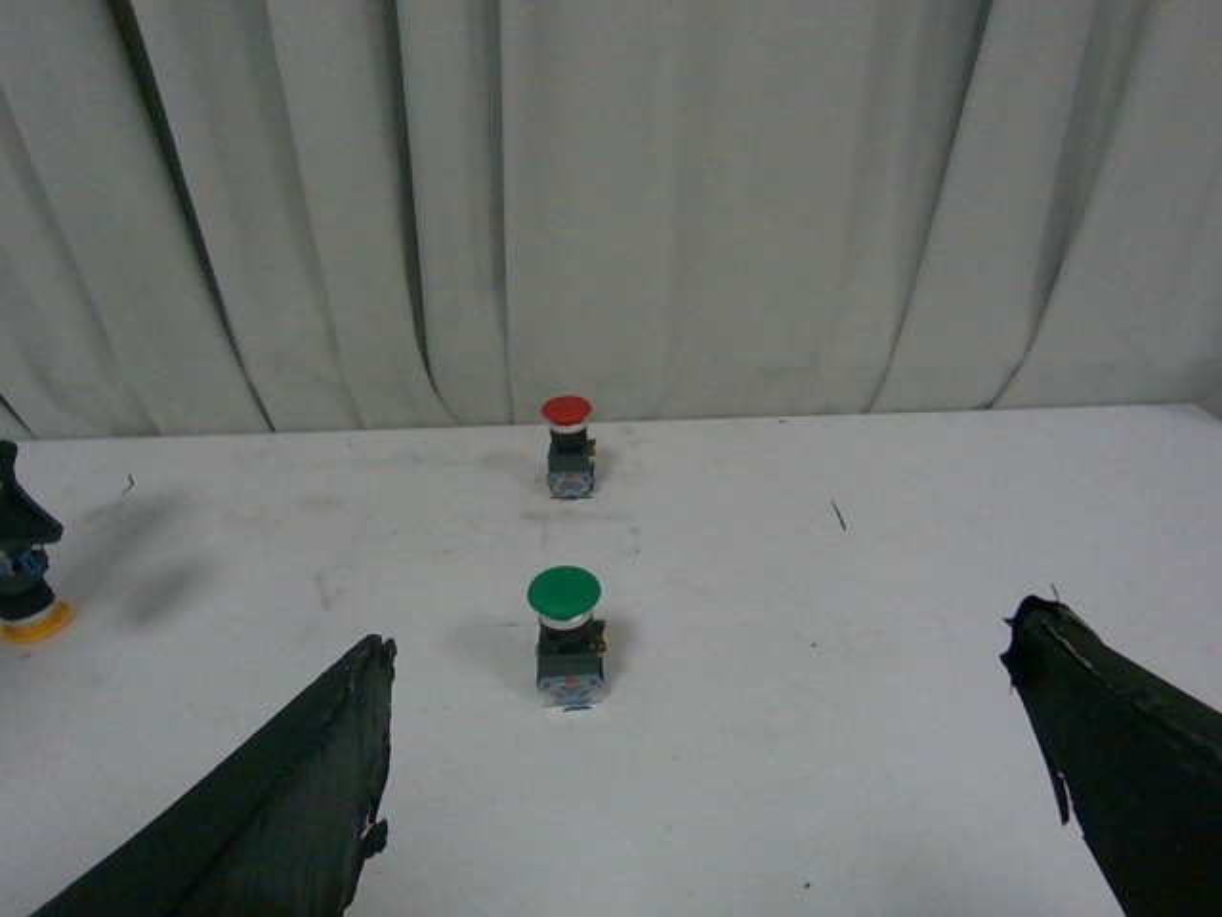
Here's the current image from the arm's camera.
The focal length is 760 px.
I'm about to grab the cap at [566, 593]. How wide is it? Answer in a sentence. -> Measured across, the cap at [566, 593] comes to 3.4 centimetres.
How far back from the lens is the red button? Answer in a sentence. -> The photo places the red button at a depth of 57.3 centimetres.
